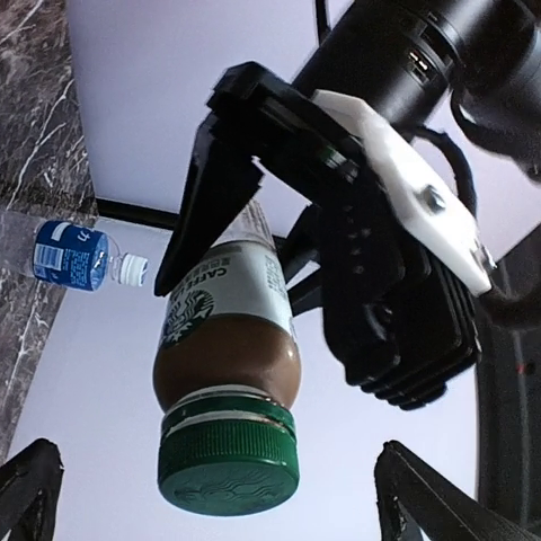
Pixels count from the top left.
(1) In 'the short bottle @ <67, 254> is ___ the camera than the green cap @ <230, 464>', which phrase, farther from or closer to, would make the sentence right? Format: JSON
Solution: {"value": "farther from"}
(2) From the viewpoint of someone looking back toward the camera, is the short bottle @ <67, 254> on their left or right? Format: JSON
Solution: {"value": "right"}
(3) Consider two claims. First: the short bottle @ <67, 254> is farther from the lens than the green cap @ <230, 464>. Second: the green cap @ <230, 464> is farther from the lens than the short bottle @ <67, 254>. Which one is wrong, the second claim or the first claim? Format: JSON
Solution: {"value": "the second claim"}
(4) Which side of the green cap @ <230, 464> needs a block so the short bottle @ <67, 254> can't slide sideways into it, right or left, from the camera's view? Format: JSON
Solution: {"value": "left"}
